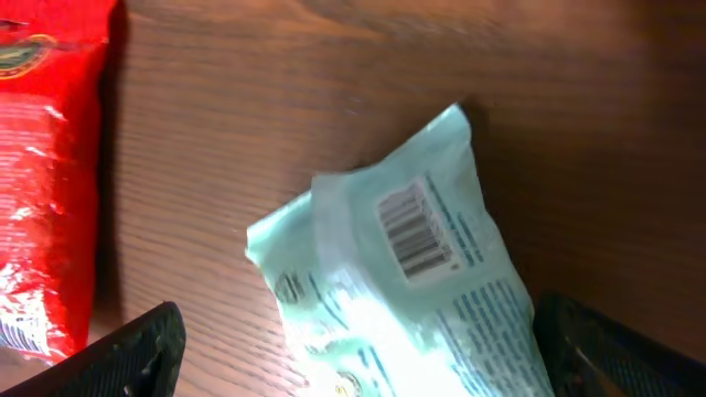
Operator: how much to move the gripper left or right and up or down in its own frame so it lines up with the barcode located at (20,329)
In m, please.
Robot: left: 0.131 m, then down: 0.035 m
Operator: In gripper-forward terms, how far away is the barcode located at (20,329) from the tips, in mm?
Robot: 34 mm
